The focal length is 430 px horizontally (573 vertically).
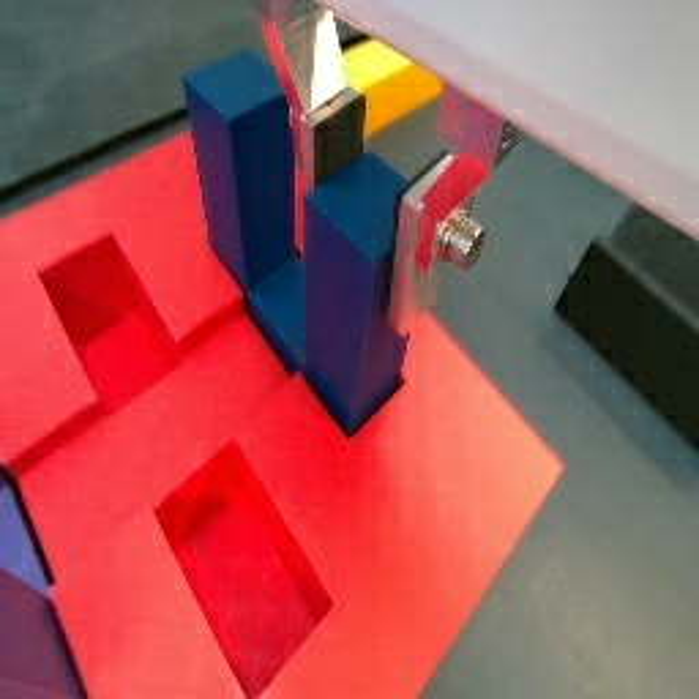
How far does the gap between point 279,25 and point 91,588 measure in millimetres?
141

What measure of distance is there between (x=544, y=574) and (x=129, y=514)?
188 mm

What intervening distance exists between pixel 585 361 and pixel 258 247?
21.1 cm

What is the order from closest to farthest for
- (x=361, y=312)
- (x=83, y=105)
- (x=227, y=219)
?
(x=361, y=312) < (x=227, y=219) < (x=83, y=105)

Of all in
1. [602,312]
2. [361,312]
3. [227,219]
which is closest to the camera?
[361,312]

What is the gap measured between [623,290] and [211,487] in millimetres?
239

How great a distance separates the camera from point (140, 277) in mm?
194

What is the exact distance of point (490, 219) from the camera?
322 mm

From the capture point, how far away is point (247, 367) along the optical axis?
19.0 cm

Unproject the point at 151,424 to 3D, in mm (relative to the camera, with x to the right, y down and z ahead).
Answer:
(-77, 22, 173)

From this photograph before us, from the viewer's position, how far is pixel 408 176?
335mm

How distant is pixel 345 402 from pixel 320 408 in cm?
1.3

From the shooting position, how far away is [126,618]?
134 mm

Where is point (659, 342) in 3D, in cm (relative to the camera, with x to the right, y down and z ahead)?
(18.2, -0.4, 24.2)

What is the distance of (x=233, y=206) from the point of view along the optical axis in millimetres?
176

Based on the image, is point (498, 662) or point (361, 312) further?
point (498, 662)

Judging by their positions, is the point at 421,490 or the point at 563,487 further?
the point at 563,487

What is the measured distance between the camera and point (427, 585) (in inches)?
5.82

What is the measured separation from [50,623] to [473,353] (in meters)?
0.226

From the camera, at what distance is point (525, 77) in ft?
0.216

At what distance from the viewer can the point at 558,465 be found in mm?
174

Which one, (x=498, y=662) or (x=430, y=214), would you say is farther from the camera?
(x=498, y=662)

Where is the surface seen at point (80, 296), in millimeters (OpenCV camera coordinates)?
(-129, -21, 209)
